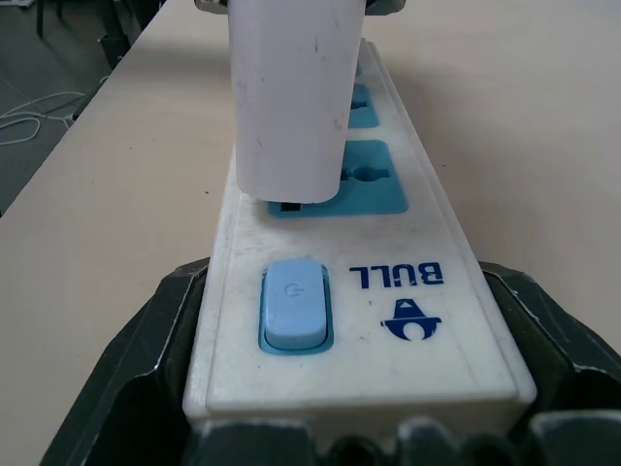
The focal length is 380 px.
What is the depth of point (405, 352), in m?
0.063
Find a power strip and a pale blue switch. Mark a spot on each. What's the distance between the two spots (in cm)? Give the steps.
Power strip: pixel (451, 366), depth ≈ 6.1 cm
Pale blue switch: pixel (294, 293), depth ≈ 6.7 cm
Difference across the image ≈ 2.7 cm
Depth difference = 6.7 − 6.1 = 0.6 cm
Total distance = √(difference across the image² + depth difference²) = √(2.7² + 0.6²) = 2.8 cm
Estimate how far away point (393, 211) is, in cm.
8.6
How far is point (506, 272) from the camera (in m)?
0.080
